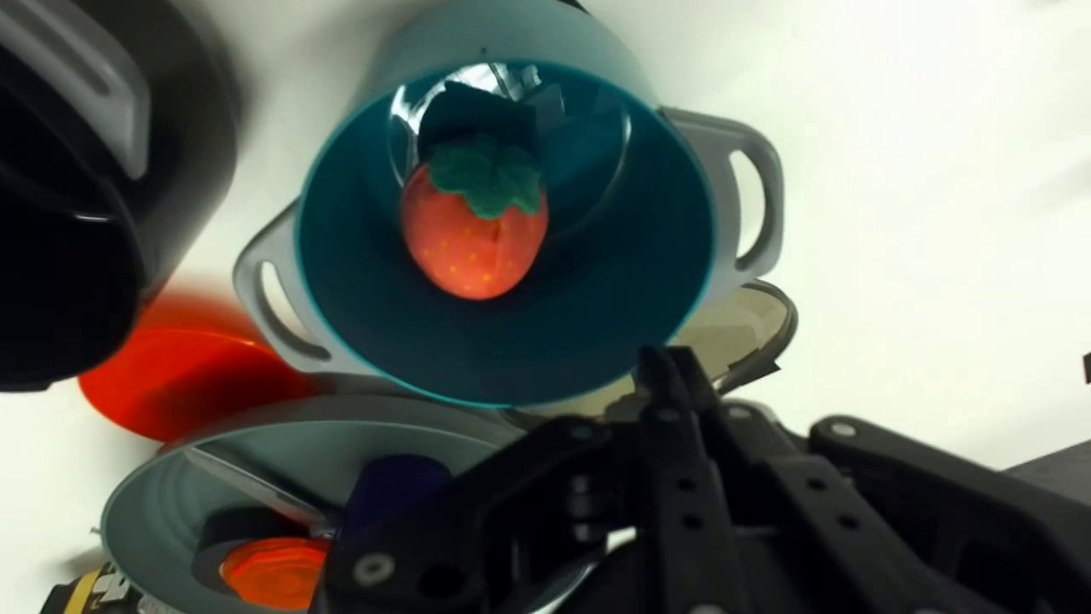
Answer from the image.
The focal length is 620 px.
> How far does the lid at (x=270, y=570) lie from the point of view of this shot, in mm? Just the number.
335
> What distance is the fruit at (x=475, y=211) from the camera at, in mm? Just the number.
195
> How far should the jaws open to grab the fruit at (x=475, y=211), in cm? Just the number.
4.8
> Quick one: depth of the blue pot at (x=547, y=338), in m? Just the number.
0.224
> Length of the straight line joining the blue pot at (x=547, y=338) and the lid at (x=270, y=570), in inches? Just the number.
8.9
